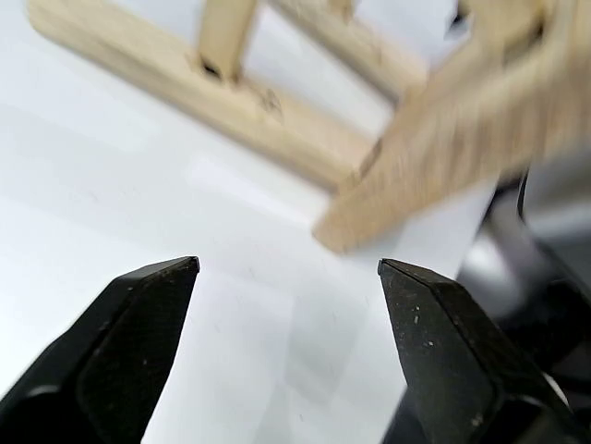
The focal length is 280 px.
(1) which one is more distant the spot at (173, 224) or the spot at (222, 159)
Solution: That would be the spot at (222, 159).
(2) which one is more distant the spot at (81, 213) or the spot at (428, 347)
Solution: That would be the spot at (81, 213).
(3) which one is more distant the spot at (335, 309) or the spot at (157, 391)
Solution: That would be the spot at (335, 309).
